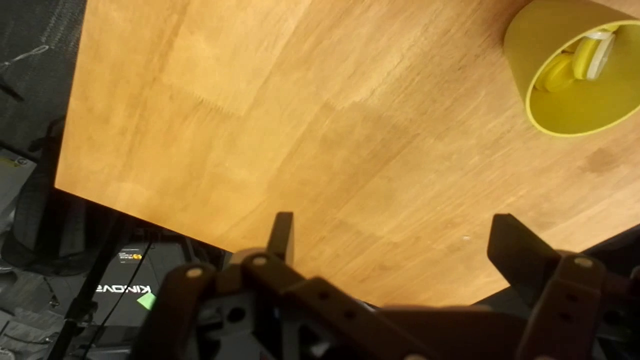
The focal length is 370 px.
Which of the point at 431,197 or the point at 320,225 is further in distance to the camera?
the point at 320,225

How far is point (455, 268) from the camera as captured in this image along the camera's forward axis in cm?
51.9

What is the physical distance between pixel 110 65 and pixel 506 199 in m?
0.424

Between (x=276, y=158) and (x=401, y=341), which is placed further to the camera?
(x=276, y=158)

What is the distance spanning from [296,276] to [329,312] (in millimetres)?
22

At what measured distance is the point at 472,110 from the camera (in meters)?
0.337

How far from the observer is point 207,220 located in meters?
0.467

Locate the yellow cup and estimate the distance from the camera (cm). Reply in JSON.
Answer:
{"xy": [537, 50], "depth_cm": 22.7}

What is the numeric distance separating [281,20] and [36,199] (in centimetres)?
114.9

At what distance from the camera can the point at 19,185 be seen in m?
1.323

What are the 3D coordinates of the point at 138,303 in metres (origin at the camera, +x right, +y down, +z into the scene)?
(-0.719, 0.477, 1.439)

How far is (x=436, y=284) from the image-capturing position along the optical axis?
0.552m

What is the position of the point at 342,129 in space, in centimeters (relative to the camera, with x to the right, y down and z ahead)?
(2.0, -5.2, 35.8)

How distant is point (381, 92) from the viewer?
12.89 inches

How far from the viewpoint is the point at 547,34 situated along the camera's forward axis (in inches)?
8.86

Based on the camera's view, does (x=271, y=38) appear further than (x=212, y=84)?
No

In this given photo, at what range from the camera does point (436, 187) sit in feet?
1.339

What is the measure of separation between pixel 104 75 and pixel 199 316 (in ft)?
1.030
